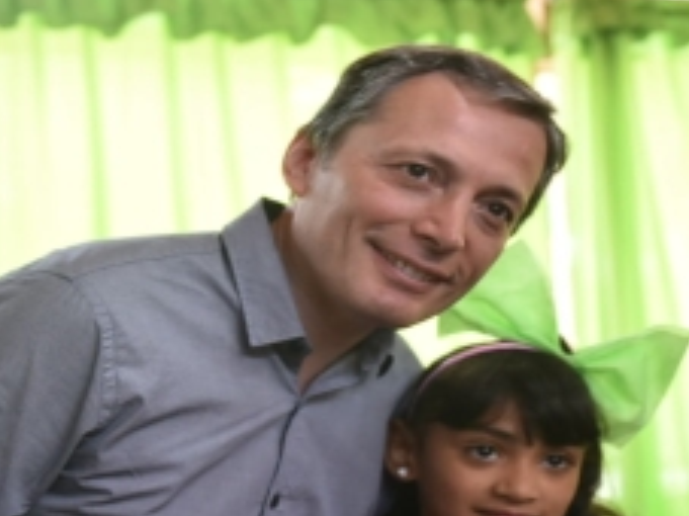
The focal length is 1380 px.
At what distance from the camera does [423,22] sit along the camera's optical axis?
10.0ft

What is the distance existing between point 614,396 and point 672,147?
1899mm

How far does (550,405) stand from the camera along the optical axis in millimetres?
1471

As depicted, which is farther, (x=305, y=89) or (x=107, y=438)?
(x=305, y=89)

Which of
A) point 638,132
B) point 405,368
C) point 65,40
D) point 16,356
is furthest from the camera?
point 638,132

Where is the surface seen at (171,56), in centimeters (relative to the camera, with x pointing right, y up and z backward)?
(-34, 40, -286)

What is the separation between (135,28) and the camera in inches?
112

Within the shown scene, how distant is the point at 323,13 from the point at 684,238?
1058 mm

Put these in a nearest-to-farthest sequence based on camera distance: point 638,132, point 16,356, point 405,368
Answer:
point 16,356, point 405,368, point 638,132

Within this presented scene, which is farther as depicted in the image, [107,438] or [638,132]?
[638,132]

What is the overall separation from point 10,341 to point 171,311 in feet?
0.48

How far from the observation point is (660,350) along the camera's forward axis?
157cm

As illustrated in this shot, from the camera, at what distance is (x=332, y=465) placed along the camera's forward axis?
50.5 inches

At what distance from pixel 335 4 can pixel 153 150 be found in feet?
1.66

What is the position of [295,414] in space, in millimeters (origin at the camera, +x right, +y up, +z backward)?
(-42, -138, -1223)

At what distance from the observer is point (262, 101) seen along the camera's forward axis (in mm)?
2943

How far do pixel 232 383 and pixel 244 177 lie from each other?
5.79 ft

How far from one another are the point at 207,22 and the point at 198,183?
327mm

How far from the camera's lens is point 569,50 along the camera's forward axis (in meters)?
3.26

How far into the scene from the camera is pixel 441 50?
49.0 inches

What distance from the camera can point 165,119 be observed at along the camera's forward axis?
2.86 m

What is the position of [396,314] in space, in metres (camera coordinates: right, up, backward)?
(0.04, -0.05, -1.19)

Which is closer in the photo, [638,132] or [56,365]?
[56,365]
